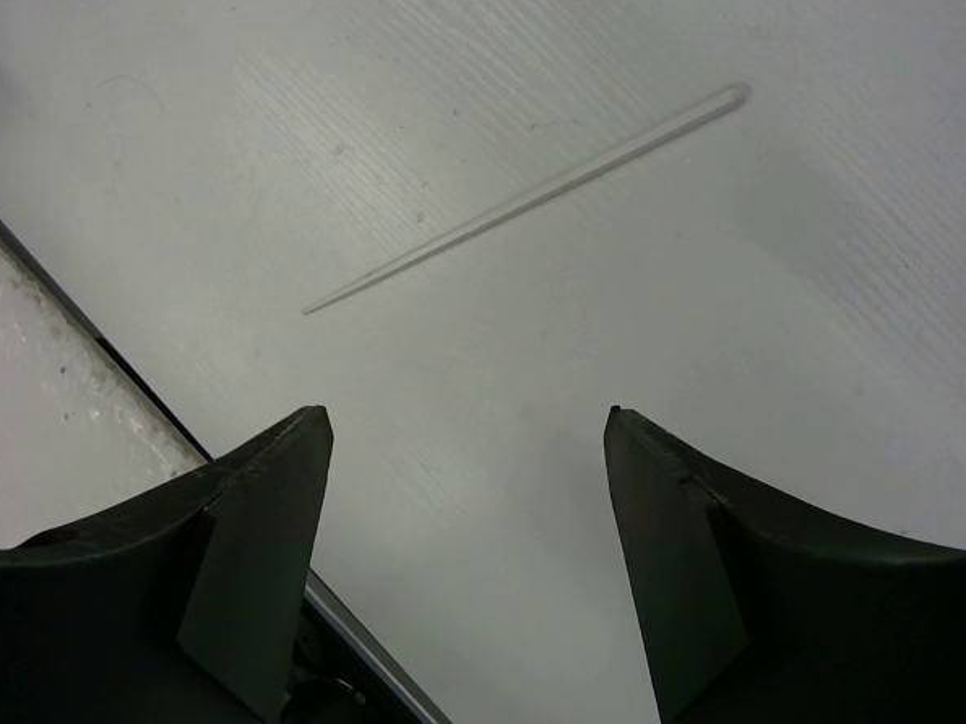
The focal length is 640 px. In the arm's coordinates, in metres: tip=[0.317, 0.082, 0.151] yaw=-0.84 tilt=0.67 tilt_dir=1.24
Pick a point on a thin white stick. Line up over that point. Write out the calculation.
Thin white stick: at (731, 98)
Spot straight below the gripper: (591, 290)
Error right in the picture ~ 0.050 m
Error up in the picture ~ 0.079 m
Picture right, in the arm's axes = (cos(yaw), sin(yaw)) = (cos(-0.84), sin(-0.84)) = (0.667, -0.745)
Picture up, in the arm's axes = (-sin(yaw), cos(yaw)) = (0.745, 0.667)
Move = error right * picture right + error up * picture up = 0.050 * (0.667, -0.745) + 0.079 * (0.745, 0.667) = (0.092, 0.015) m
Goal = tip + move = (0.317, 0.082) + (0.092, 0.015) = (0.409, 0.097) m
Length of the move = sqrt(0.092**2 + 0.015**2) = 0.093 m
Lined up before moving (within 0.02 m)? 0.093 >= 0.02, so no
